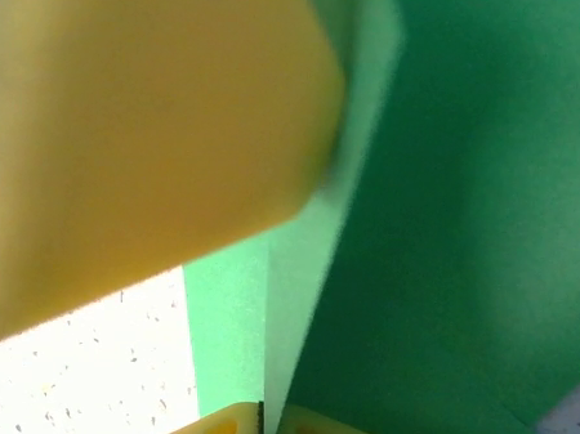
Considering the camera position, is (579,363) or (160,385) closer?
(579,363)

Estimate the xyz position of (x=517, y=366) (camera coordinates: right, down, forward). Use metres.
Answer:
(0.034, 0.022, 0.076)

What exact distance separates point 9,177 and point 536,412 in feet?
0.256

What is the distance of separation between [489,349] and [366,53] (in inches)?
1.96

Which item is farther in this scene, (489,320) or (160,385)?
(160,385)

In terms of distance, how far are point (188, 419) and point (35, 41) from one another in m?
0.109

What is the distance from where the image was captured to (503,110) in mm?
75

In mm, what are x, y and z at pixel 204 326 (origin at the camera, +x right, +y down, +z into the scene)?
(-20, 25, 113)

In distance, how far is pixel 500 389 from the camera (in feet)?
0.253

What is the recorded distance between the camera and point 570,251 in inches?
2.79

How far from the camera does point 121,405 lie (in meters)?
0.131

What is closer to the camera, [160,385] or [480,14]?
[480,14]

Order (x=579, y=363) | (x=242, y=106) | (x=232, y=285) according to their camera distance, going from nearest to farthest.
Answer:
1. (x=242, y=106)
2. (x=579, y=363)
3. (x=232, y=285)

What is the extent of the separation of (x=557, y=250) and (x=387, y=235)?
0.082 feet

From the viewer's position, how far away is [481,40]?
76 mm

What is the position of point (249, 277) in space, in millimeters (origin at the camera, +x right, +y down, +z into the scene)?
(-9, 13, 105)

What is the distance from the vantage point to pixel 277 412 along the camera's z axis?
7.8 cm

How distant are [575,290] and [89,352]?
12.0cm

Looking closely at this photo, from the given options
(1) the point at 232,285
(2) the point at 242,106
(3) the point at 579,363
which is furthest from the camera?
(1) the point at 232,285

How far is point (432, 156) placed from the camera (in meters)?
0.080

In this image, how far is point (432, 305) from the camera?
8.2 cm

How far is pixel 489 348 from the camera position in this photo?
78 mm

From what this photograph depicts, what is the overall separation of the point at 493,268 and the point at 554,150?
1.9 centimetres
